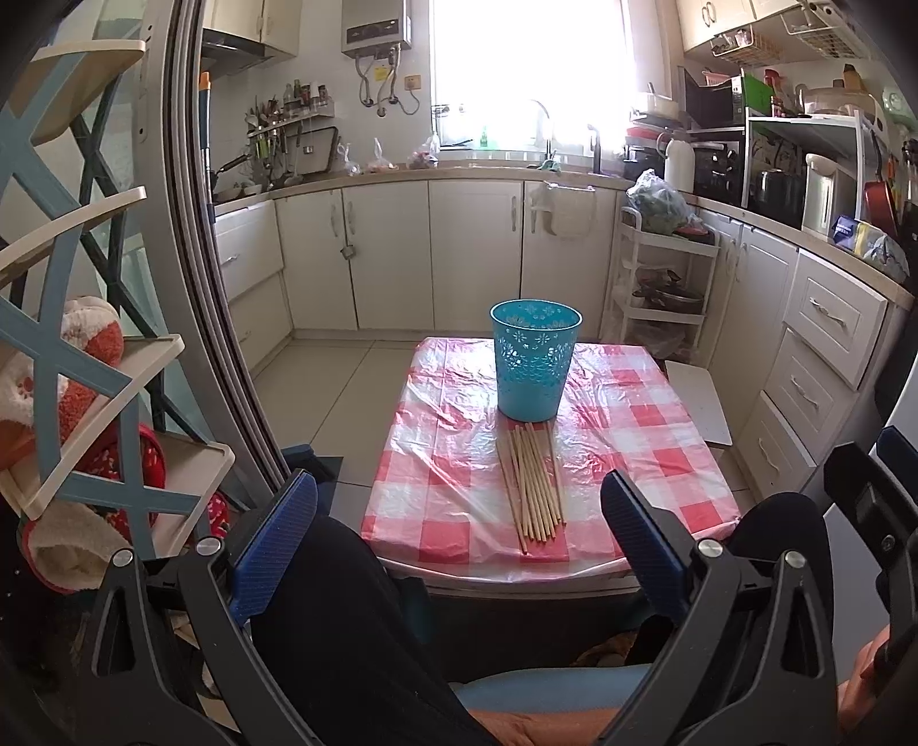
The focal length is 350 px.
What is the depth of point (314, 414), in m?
1.227
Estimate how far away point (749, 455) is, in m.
0.804
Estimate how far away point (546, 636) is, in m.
0.581
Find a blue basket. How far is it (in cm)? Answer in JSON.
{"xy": [533, 333], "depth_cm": 44.8}
